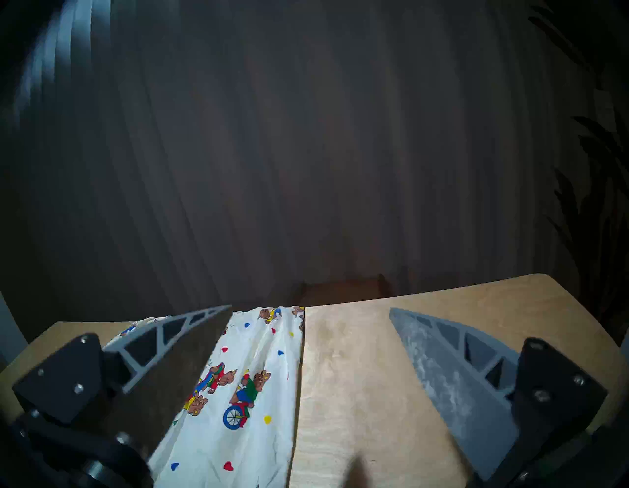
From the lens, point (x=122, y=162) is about 101.6 cm away.
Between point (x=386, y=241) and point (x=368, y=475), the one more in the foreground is point (x=368, y=475).
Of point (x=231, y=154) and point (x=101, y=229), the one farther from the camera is point (x=101, y=229).
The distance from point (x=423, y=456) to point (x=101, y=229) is 163.1 cm.
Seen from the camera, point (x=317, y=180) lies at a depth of 93.4 cm.
